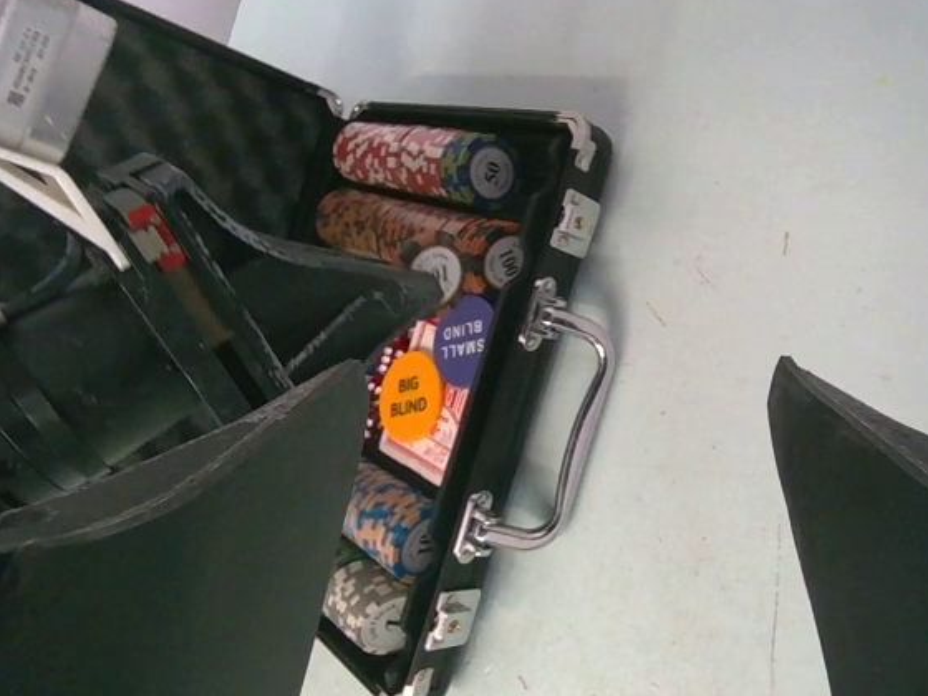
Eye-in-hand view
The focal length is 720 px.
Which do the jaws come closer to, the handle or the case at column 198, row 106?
the handle
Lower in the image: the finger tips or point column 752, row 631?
point column 752, row 631
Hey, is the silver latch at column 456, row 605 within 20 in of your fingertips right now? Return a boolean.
true
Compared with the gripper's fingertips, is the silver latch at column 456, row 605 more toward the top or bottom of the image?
bottom
